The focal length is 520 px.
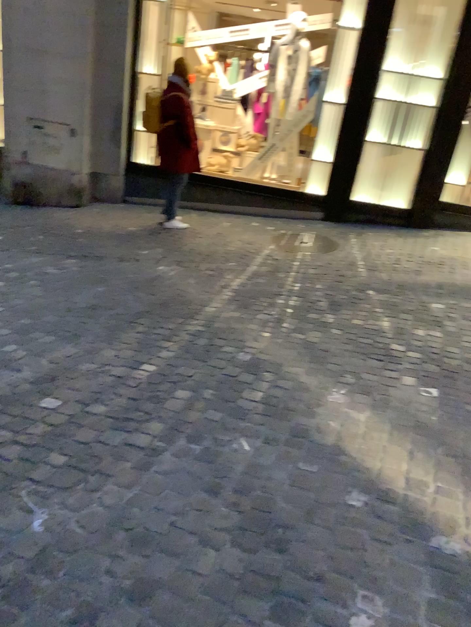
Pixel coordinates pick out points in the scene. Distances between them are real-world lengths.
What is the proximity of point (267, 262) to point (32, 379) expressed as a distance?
282 centimetres

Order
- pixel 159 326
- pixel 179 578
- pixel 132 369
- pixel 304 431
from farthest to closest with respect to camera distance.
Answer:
pixel 159 326
pixel 132 369
pixel 304 431
pixel 179 578

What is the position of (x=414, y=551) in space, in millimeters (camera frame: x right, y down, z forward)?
(589, 802, 1699)

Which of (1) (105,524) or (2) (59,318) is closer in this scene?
(1) (105,524)

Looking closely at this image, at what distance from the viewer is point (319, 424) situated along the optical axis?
2.39 meters

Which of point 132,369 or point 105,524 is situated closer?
point 105,524

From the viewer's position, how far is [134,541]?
1667mm

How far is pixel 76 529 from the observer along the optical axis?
1.70m

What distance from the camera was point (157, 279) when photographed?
426 cm

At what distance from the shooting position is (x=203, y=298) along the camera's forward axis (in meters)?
3.91

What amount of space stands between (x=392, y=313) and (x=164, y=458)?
2342 millimetres

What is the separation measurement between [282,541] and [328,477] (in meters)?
0.40

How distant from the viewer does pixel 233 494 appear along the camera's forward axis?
190cm

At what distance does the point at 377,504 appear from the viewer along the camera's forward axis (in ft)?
6.22

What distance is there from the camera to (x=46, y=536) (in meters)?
1.67

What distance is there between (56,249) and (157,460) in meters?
3.39

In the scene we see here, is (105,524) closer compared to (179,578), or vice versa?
(179,578)

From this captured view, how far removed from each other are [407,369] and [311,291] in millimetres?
1393

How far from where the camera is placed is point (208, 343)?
3.18 meters

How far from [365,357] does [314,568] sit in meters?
1.65

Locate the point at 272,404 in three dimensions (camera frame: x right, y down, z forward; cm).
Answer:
(18, 48, 254)

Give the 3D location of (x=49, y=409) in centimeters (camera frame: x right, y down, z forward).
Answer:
(-85, 47, 237)

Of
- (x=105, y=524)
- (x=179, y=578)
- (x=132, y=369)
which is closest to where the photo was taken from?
(x=179, y=578)
